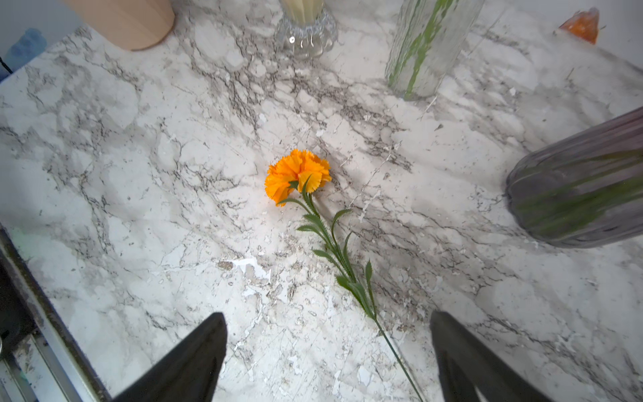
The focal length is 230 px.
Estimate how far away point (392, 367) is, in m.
0.220
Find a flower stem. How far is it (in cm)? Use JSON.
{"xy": [373, 319], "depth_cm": 21.9}
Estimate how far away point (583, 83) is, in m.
0.307
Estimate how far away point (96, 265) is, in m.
0.256
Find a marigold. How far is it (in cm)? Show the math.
Pixel: (302, 166)
Opposite edges: (265, 189), (325, 159)
Size in pixels = √((325 − 265)² + (189 − 159)²) = 67 px
True size ≈ 7.1 cm
Depth = focal length × true size ÷ size in pixels = 230 × 7.1 ÷ 67 = 24.4 cm
